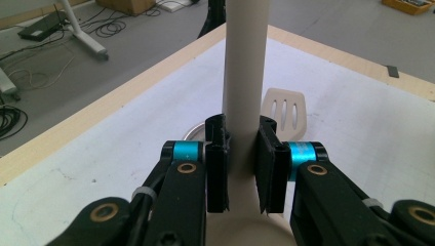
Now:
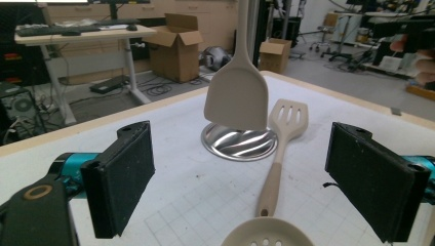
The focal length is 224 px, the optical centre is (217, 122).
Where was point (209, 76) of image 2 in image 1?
[169, 3]
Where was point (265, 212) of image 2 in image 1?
out of view
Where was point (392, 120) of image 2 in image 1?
[391, 92]
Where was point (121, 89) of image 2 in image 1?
[62, 32]
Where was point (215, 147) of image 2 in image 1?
hidden
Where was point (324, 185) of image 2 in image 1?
hidden
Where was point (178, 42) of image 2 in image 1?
out of view
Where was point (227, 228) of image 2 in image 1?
out of view
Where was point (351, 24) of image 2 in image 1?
out of view
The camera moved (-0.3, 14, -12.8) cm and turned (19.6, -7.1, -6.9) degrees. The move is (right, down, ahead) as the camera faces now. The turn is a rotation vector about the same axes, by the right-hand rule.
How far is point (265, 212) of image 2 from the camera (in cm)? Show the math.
Match in image 1: out of view, so can't triangulate
Depth by eye ≈ 27.8 cm
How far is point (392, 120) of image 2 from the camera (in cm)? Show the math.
Match in image 1: (391, 92)
Lens distortion: small
Corrected for the turn = (391, 92) rotated by (-19.6, 7.1, 6.9) degrees = (445, 197)
Disparity in y = 197 - 120 = 77 px
Pixels from centre = 197 - 122 = 75 px
Depth = (focal length * move down - pixels from centre * move ahead) / disparity = (224 * 14 - 75 * (-12.8)) / 77 = (3136 - (-960)) / 77 = 4096 / 77 = 53.2 cm
